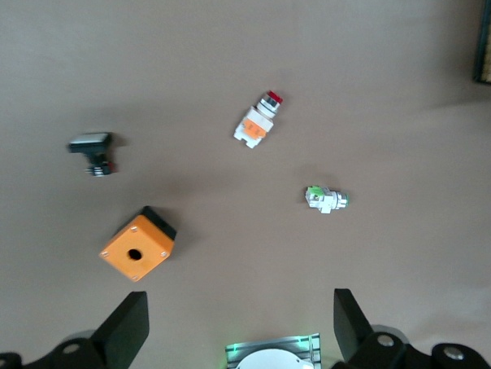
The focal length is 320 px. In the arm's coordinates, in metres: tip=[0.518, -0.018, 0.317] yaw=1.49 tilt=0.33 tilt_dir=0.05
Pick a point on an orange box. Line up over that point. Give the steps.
Orange box: at (143, 243)
Going straight down, the gripper lands at: (244, 133)
Gap right in the picture ≈ -0.155 m
Gap up in the picture ≈ -0.146 m
Picture right, in the arm's axes = (cos(yaw), sin(yaw)) = (cos(1.49), sin(1.49)) = (0.081, 0.997)
Picture up, in the arm's axes = (-sin(yaw), cos(yaw)) = (-0.997, 0.081)
Move = gap right × picture right + gap up × picture up = -0.155 × (0.081, 0.997) + (-0.146) × (-0.997, 0.081) = (0.133, -0.166) m
Target = tip + move = (0.518, -0.018) + (0.133, -0.166) = (0.651, -0.184) m
Distance to move = √(0.133² + (-0.166)²) = 0.213 m
Lined up before moving (within 0.02 m)? 0.213 ≥ 0.02, so no
